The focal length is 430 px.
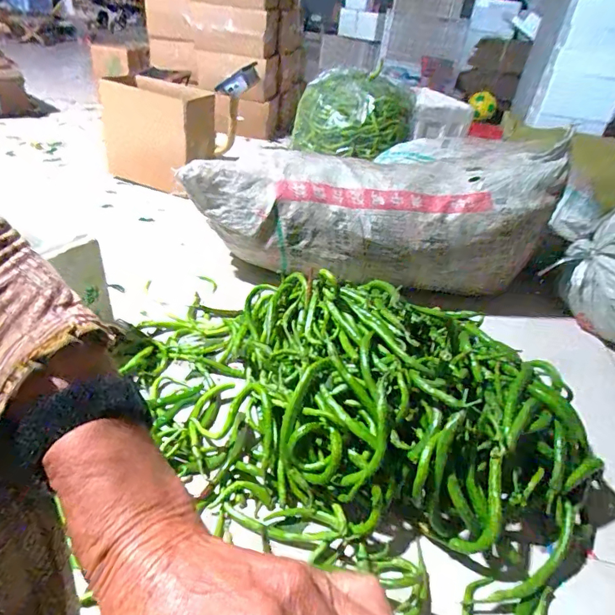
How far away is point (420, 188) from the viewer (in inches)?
41.45

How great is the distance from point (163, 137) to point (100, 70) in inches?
50.51

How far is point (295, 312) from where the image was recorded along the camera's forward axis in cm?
88.6

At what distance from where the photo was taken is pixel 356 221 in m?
1.03

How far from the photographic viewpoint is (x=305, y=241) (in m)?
1.07

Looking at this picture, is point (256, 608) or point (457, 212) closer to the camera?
point (256, 608)

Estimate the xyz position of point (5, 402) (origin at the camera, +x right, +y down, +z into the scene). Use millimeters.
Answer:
(-148, 47, 214)

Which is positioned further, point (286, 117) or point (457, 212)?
point (286, 117)

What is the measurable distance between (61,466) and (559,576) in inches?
28.16

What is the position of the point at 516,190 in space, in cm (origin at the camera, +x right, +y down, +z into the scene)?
(51.6, -29.0, 107.2)

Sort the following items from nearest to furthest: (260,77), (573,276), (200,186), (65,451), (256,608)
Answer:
(256,608) → (65,451) → (200,186) → (573,276) → (260,77)

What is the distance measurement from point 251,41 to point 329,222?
1405mm

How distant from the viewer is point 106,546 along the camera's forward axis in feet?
0.61

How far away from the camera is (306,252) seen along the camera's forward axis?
109.2 centimetres

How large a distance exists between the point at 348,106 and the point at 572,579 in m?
1.54

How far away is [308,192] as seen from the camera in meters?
1.03

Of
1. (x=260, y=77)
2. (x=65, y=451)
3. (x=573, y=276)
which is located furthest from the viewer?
(x=260, y=77)

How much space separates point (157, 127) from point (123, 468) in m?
1.52

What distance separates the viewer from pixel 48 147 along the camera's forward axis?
1.83 m

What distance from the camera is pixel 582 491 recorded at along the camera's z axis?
2.171ft

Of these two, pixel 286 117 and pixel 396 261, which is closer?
pixel 396 261

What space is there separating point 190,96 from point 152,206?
380 millimetres

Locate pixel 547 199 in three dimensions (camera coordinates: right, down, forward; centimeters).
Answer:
(57.9, -26.2, 104.8)
